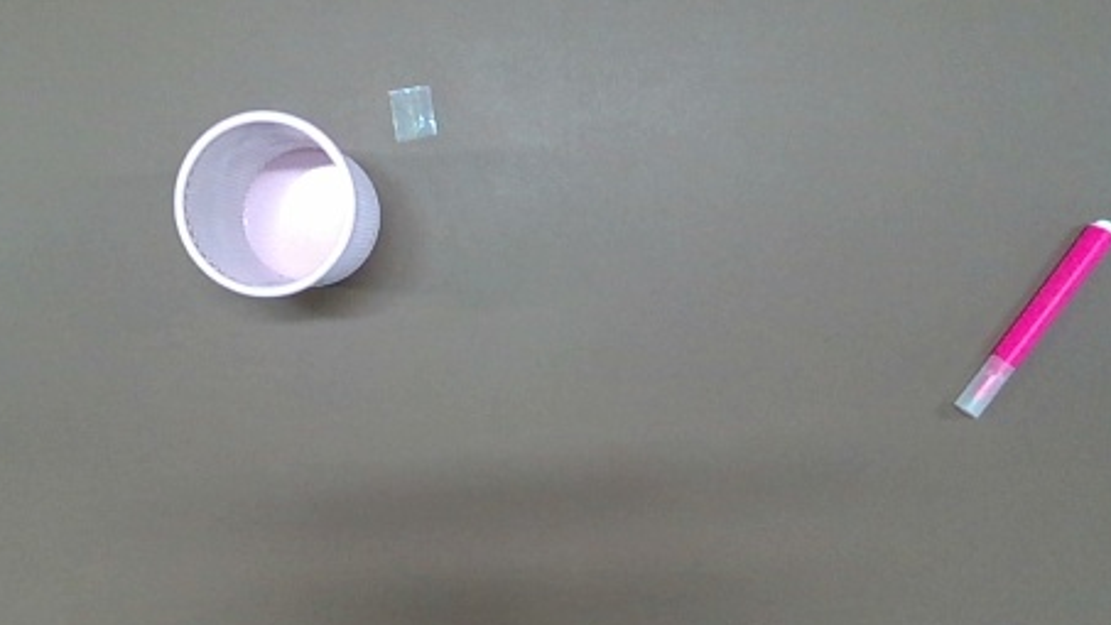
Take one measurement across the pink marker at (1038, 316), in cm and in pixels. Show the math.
Actual span ~ 13.2 cm
Edge pixels: (965, 413), (1110, 222)
Apparent span = sqrt((1110 - 965)**2 + (413 - 222)**2) = 240 px
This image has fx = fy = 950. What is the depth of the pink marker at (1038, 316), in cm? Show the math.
Distance from the camera = focal length * actual span / apparent span = 950 * 13.2 / 240 = 52.2 cm
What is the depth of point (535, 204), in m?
0.552
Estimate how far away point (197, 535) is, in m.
0.580
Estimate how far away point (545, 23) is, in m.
0.542
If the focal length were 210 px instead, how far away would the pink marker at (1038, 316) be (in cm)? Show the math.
Distance from the camera = focal length * actual span / apparent span = 210 * 13.2 / 240 = 11.6 cm
